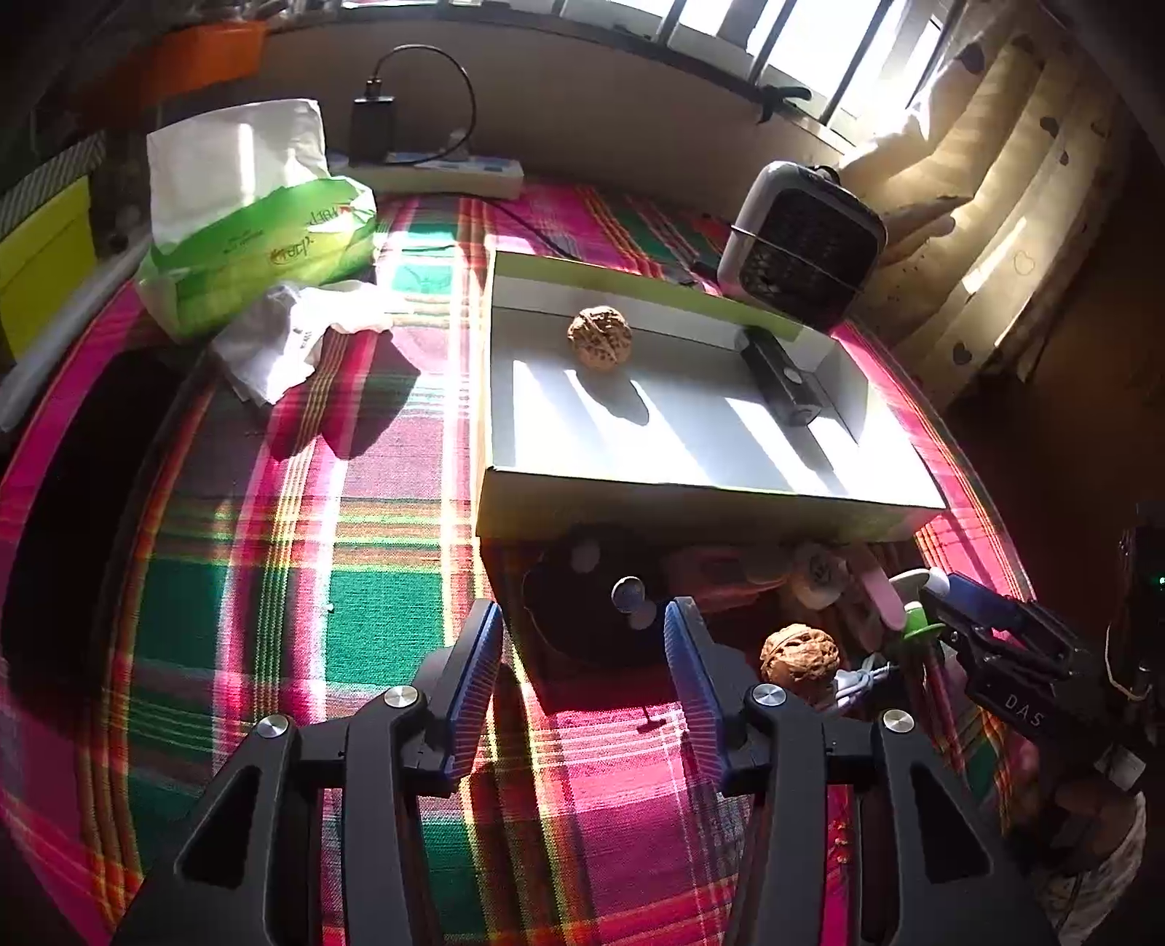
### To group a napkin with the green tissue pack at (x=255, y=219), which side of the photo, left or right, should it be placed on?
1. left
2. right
1. left

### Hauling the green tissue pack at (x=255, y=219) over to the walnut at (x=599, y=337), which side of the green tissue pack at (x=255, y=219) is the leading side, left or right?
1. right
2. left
1. right

